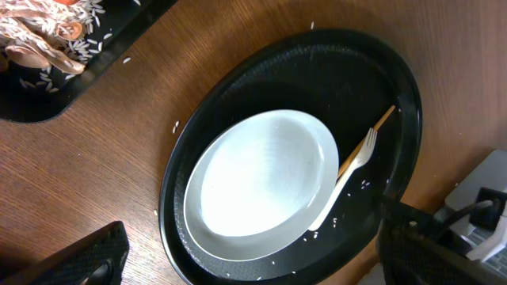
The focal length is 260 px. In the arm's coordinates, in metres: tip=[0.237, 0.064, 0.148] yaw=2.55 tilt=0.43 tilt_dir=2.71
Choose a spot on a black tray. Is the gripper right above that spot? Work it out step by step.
Black tray: pixel (328, 74)
Going straight down, the gripper lands at: (180, 116)
Error right in the picture ≈ 0.158 m
Error up in the picture ≈ 0.032 m
Picture right, in the arm's axes = (cos(yaw), sin(yaw)) = (cos(2.55), sin(2.55)) = (-0.830, 0.558)
Picture up, in the arm's axes = (-sin(yaw), cos(yaw)) = (-0.558, -0.830)
Move = error right * picture right + error up * picture up = 0.158 * (-0.830, 0.558) + 0.032 * (-0.558, -0.830) = (-0.149, 0.062) m
New position = tip + move = (0.237, 0.064) + (-0.149, 0.062) = (0.088, 0.126) m
Distance to move = sqrt((-0.149)^2 + 0.062^2) = 0.161 m
Lined up (within 0.02 m)? 0.161 >= 0.02, so no
